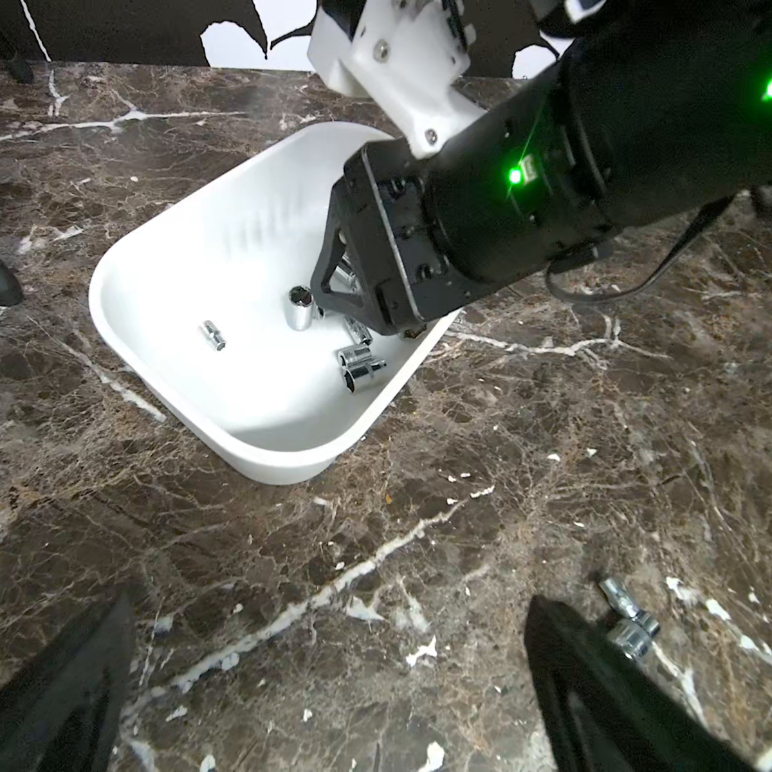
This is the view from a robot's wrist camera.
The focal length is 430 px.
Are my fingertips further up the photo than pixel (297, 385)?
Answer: no
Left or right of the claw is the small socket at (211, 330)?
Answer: left
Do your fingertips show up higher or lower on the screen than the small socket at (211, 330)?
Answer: lower
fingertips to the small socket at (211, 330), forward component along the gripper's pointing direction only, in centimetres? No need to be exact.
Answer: approx. 20 cm
